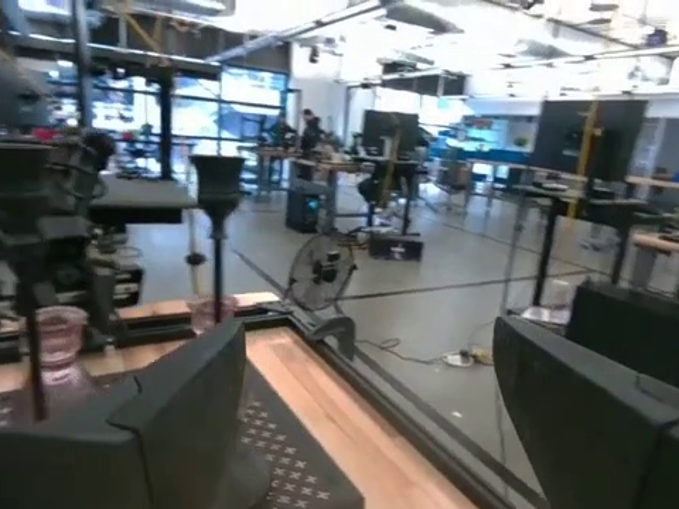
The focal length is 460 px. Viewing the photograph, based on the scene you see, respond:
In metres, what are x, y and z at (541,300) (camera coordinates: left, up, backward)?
(-1.426, -0.326, -3.263)

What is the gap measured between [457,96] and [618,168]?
10.416 ft

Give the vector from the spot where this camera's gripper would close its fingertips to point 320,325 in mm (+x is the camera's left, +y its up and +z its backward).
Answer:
(42, -104, -680)

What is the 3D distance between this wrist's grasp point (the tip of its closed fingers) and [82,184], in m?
0.744

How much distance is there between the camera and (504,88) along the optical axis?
5.173 m

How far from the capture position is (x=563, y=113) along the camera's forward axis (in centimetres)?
272.4

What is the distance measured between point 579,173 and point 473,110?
2.989 m

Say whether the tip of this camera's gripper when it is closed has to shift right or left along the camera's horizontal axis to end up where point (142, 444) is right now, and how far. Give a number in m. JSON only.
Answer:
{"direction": "left", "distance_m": 0.033}

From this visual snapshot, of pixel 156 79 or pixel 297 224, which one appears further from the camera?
pixel 297 224

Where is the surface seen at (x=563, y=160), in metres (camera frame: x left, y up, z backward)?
(-1.289, 0.541, -2.653)

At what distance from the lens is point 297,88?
17.356 feet

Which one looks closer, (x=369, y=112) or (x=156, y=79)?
(x=156, y=79)

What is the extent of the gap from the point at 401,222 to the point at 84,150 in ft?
15.157

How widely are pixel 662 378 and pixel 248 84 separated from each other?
4726 mm

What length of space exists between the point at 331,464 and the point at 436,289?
142.81 inches

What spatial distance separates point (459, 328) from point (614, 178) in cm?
130.5

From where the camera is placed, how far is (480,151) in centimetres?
518.3

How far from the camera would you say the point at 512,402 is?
0.321ft

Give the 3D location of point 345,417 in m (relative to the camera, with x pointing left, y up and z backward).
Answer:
(-0.008, -0.215, -0.603)

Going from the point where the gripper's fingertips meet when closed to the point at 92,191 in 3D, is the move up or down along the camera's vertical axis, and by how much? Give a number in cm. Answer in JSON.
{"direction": "up", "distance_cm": 12.3}

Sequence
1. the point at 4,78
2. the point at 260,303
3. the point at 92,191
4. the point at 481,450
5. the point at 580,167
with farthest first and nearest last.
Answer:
the point at 4,78, the point at 580,167, the point at 481,450, the point at 260,303, the point at 92,191

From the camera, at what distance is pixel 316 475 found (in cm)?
30.7

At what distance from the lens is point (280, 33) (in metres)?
5.074

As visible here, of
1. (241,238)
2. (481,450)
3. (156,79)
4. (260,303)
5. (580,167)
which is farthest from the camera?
(241,238)

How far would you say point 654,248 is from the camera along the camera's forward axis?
2.354m

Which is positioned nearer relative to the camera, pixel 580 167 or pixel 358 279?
pixel 580 167

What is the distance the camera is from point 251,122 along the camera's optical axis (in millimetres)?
5279
